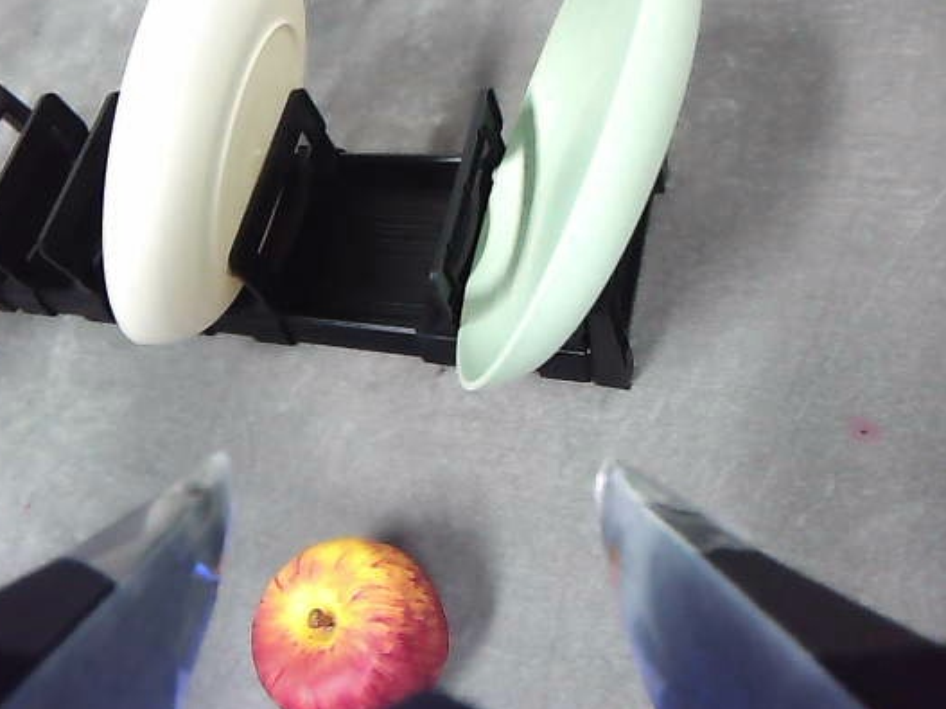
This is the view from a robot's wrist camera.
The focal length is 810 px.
[request] displacement to the cream plate located at (198, 122), fingertip origin, gripper axes
I need it in inches. Answer in a sentence.
[reply] 3.1 inches left, 1.4 inches up and 7.4 inches forward to get there.
[request] Quick one: gripper-relative move to the apple located at (352, 632), all three components? I need it in inches. Answer in a sentence.
[reply] The move is 0.9 inches left, 5.4 inches down and 4.7 inches forward.
